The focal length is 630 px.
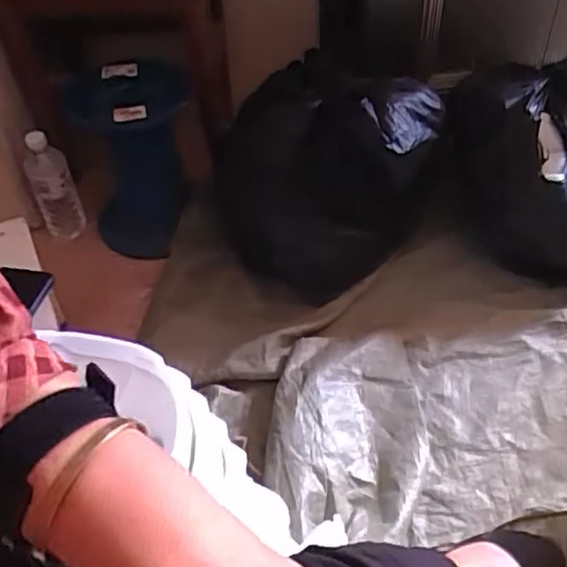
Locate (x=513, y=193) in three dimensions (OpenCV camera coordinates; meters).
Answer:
(0.376, -0.147, 1.011)

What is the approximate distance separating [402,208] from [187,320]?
1.274ft

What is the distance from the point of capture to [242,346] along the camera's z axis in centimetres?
98.6

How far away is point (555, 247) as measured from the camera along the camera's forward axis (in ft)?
3.420

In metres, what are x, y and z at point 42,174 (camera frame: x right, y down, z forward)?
(-0.396, -0.181, 1.062)

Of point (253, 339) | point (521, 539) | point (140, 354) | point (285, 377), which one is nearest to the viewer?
point (140, 354)

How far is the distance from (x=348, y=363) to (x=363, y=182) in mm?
282

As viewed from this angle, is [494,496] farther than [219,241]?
No

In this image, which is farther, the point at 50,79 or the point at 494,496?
the point at 50,79

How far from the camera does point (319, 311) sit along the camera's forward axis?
3.390 ft

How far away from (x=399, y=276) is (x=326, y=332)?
16.0 cm

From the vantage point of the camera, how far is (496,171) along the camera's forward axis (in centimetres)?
100.6

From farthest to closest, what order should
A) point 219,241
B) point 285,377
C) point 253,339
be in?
1. point 219,241
2. point 253,339
3. point 285,377

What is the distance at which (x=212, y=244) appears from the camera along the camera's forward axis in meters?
1.133

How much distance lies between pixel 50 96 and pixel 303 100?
1.373ft

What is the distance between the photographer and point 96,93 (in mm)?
998

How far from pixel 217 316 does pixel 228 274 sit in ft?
0.264

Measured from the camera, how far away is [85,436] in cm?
26.0

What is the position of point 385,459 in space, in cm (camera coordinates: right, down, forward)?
(13.9, 23.9, 86.4)

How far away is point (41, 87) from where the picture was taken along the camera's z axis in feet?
3.358

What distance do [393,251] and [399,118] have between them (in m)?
0.229

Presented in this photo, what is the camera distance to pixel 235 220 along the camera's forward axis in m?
1.099
